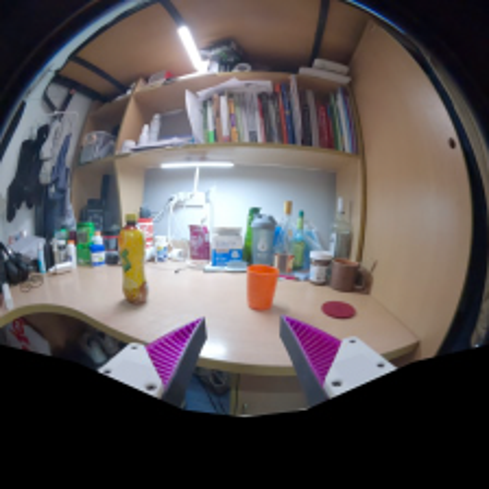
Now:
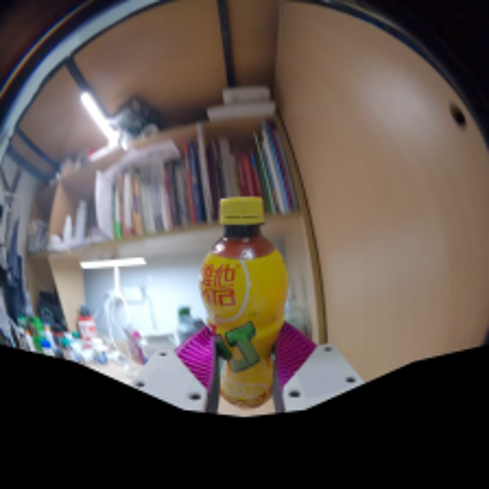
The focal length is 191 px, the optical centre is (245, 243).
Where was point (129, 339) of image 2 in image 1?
[194, 235]
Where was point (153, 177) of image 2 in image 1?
[248, 103]
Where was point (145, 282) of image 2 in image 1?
[209, 190]
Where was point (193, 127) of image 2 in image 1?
[285, 75]
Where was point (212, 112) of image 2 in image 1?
[303, 69]
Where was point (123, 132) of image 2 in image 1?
[214, 63]
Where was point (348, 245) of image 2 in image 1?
[389, 182]
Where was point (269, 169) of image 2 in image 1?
[341, 121]
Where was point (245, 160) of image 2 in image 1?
[323, 109]
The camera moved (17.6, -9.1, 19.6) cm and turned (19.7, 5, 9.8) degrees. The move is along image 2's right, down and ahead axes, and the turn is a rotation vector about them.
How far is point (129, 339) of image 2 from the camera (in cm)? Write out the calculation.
Match in image 1: (194, 235)
Lens distortion: too large to triangulate
Estimated depth ≈ 56.3 cm
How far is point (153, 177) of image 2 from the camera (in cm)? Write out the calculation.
Match in image 1: (248, 103)
Lens distortion: too large to triangulate
Estimated depth ≈ 54.6 cm
